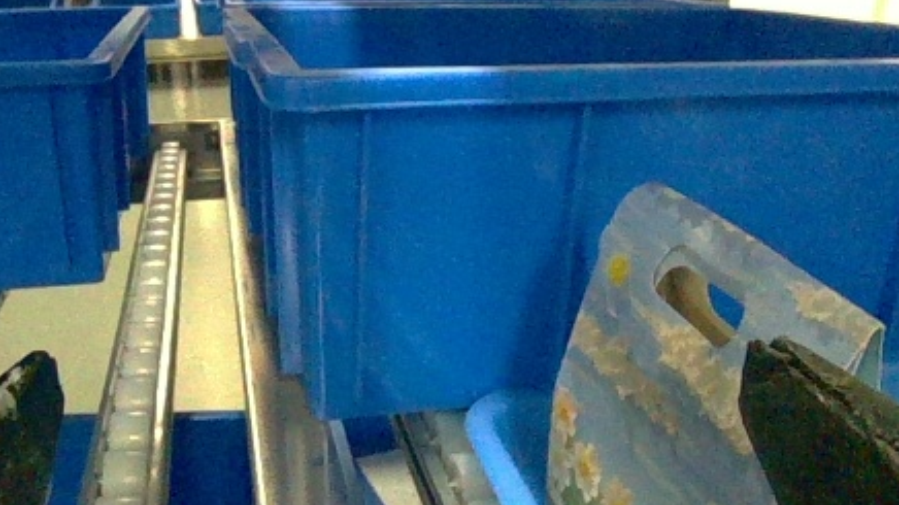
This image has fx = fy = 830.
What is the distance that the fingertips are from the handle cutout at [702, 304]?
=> 20.6 cm
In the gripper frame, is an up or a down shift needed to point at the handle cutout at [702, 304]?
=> down
